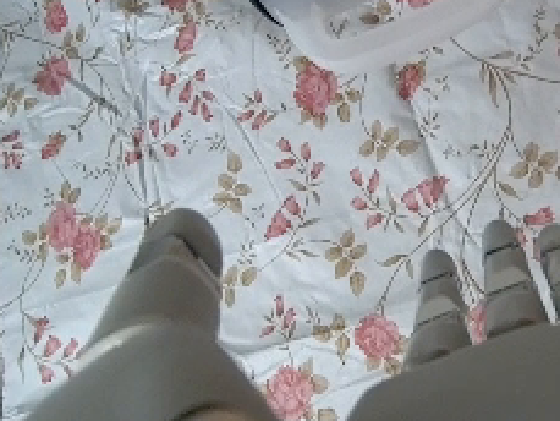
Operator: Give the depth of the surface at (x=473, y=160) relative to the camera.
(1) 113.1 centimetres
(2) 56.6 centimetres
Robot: 2
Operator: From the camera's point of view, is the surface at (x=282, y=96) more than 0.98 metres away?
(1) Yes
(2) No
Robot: 2
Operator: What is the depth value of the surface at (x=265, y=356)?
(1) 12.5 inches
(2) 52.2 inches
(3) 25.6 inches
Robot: 3
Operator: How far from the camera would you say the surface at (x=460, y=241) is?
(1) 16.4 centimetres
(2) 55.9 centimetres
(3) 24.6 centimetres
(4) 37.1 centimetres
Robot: 2
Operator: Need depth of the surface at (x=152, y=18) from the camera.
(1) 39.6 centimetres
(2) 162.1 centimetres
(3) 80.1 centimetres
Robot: 3
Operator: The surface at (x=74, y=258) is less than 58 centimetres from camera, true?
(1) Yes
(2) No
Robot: 2
